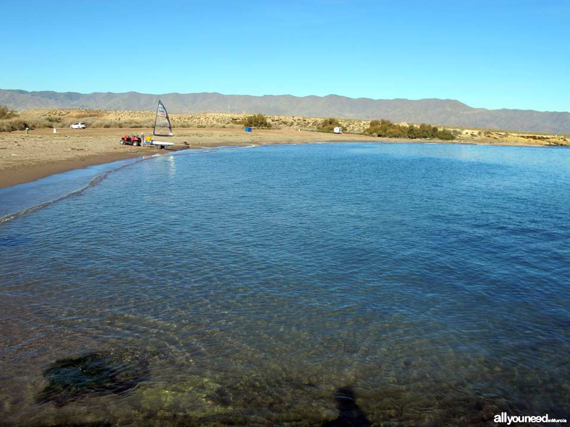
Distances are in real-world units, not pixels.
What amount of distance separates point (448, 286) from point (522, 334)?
7.54ft

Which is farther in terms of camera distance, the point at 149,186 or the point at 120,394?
the point at 149,186

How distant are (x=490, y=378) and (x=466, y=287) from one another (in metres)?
3.79

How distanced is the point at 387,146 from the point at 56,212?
5733cm

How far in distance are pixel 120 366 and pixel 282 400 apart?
2.58 meters

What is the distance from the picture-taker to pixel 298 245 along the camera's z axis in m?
13.0

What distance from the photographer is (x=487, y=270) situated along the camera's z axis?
11359 mm

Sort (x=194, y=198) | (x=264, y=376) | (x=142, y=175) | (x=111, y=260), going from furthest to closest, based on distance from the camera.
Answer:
(x=142, y=175) > (x=194, y=198) > (x=111, y=260) > (x=264, y=376)

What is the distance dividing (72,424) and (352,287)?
6.33 meters

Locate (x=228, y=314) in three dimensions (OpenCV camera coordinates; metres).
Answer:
(-1.11, 2.00, 8.51)

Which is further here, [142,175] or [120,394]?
[142,175]

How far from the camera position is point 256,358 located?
7035 millimetres

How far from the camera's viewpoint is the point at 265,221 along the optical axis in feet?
51.9

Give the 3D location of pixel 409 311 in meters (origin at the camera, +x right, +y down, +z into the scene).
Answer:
(2.56, 2.02, 8.87)

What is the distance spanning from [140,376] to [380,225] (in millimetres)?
11232

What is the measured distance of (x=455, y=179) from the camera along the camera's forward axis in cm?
2989

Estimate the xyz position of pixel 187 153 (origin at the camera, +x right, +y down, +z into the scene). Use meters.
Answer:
(-9.74, -6.04, 43.22)

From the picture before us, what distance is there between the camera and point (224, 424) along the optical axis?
18.1ft

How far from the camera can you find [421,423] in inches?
223

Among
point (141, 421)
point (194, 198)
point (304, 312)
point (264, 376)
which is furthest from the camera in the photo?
point (194, 198)

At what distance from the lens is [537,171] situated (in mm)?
36719

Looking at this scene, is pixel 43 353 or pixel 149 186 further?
pixel 149 186

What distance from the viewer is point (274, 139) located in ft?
220
